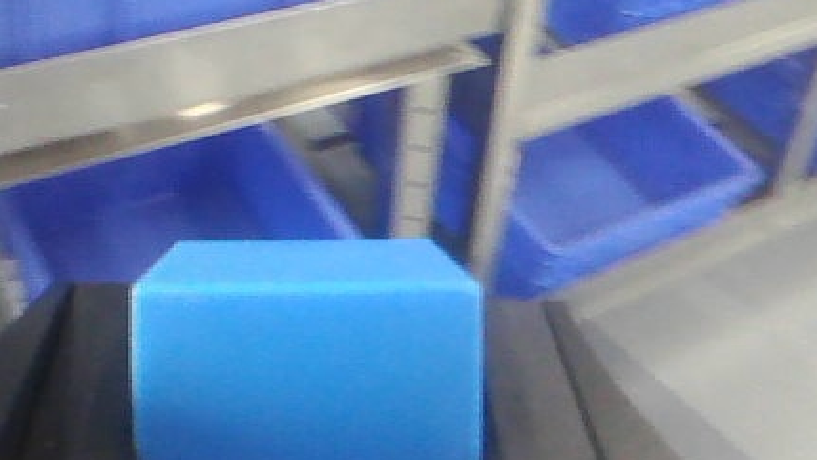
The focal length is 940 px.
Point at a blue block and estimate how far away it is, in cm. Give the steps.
Pixel: (310, 369)
Edge pixels: (136, 435), (480, 432)
Span in pixels = sqrt((480 - 136)**2 + (435 - 432)**2) = 344 px
True span ~ 3.6 cm
Distance from the camera = focal length * true span / span in pixels = 940 * 3.6 / 344 = 9.8 cm
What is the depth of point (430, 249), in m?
0.110
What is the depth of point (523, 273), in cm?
129.3
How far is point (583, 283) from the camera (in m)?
1.353
